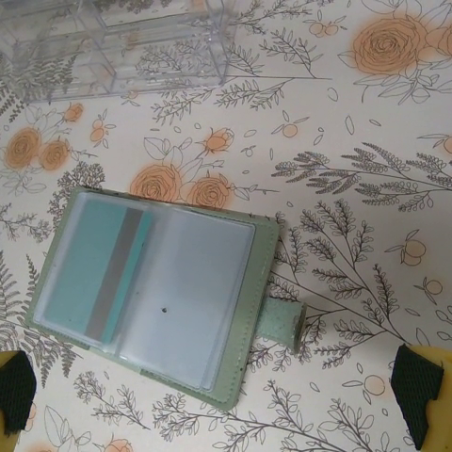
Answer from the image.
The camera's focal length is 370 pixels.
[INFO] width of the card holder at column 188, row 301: 104 mm
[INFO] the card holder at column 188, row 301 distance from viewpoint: 213 mm
